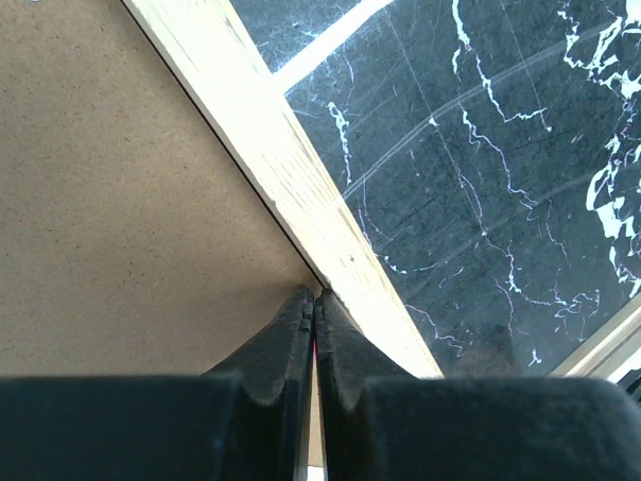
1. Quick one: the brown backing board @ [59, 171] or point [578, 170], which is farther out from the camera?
Probably point [578, 170].
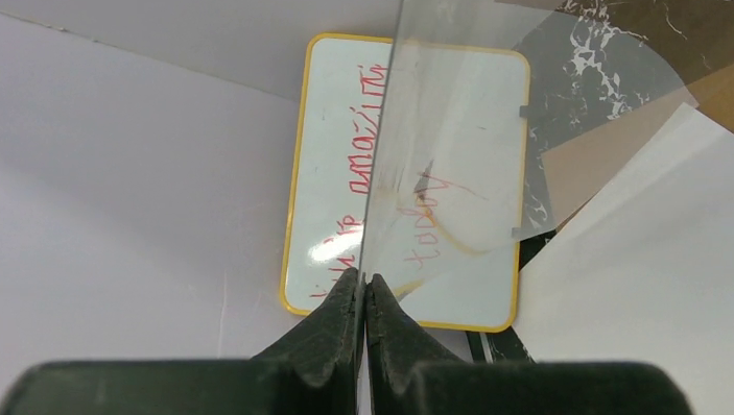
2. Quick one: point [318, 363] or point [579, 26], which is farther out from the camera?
Probably point [579, 26].
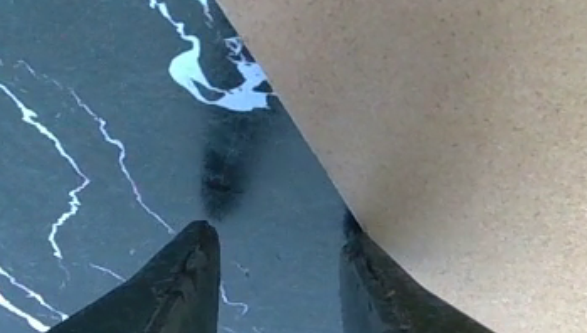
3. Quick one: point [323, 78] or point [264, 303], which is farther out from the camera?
Probably point [264, 303].
